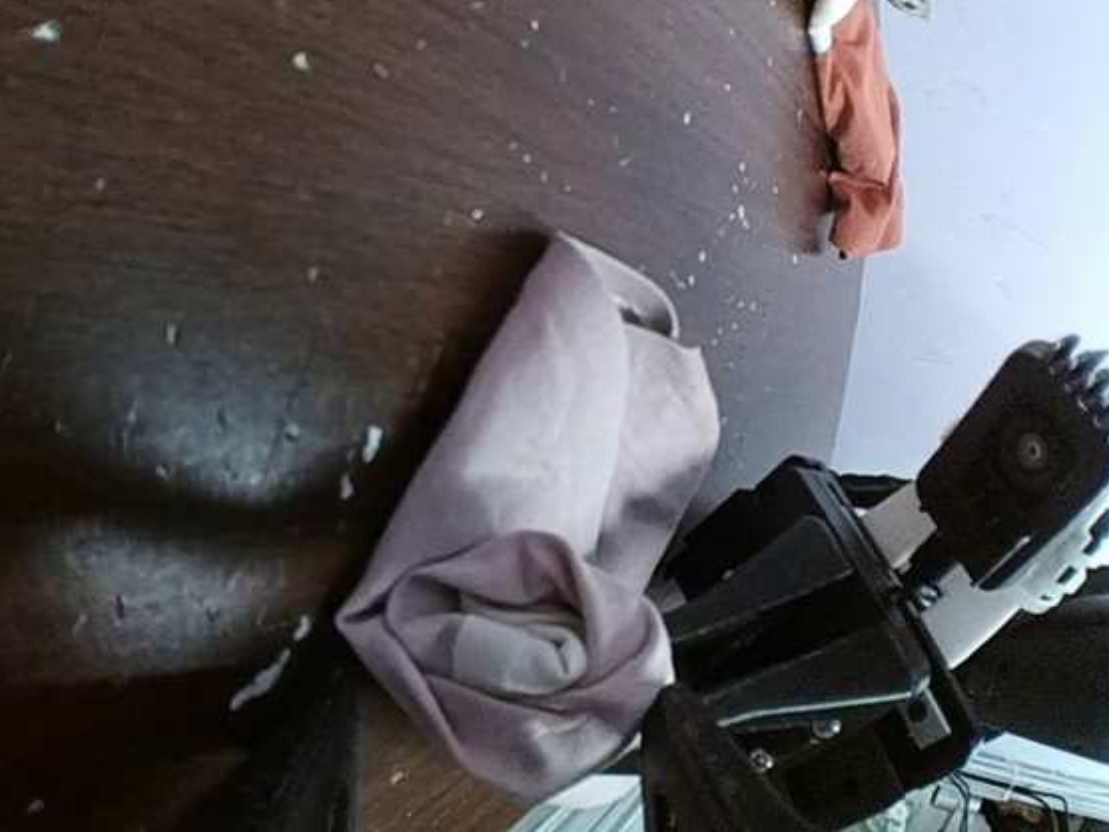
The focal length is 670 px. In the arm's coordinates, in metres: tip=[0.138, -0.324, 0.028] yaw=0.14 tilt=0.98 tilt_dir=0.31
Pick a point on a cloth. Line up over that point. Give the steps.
Cloth: at (499, 613)
Spot straight below the gripper: (500, 715)
Error right in the image: about 0.005 m
Error up in the image: about 0.015 m
Image right, in the arm's axes = (cos(yaw), sin(yaw)) = (cos(0.14), sin(0.14)) = (0.990, 0.140)
Image up, in the arm's axes = (-sin(yaw), cos(yaw)) = (-0.140, 0.990)
Move = error right * image right + error up * image up = 0.005 * (0.990, 0.140) + 0.015 * (-0.140, 0.990) = (0.003, 0.016) m
Target = tip + move = (0.138, -0.324) + (0.003, 0.016) = (0.141, -0.308) m
Length of the move = sqrt(0.003^2 + 0.016^2) = 0.016 m
Lined up before moving (within 0.02 m)? 0.016 < 0.02, so yes
